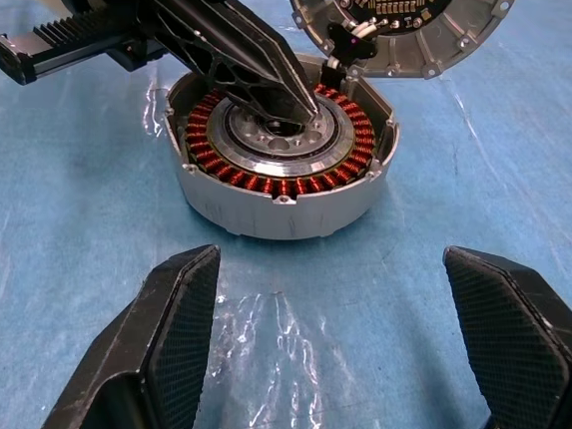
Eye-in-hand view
**Question:** Compute the depth of the spot at (517,79) in camera coordinates. In millimeters, please. A rough figure will do. Number only.
**Answer:** 250

**Question:** What depth would a depth sensor at the camera report for the spot at (153,91) (millimeters)? A rough figure will do. Number only.
**Answer:** 205

**Question:** For the spot at (265,264) and the spot at (417,217), which is farther from the camera?
**Answer:** spot at (417,217)

**Question:** For the spot at (47,385) and the spot at (110,179), whose distance to the camera is larger?
**Answer:** spot at (110,179)

**Question:** how far away is the spot at (177,87) from the camera in this shot
In millimeters, please. A rough figure will do. Number only.
**Answer:** 159

**Question:** How far is the spot at (47,385) from the spot at (417,217) (millimeters)? A rough figure will do. Number only.
**Answer:** 147

**Question:** How far is the spot at (265,264) to the spot at (177,87) (millimeters)? A rough figure will do. Number only.
**Answer:** 79

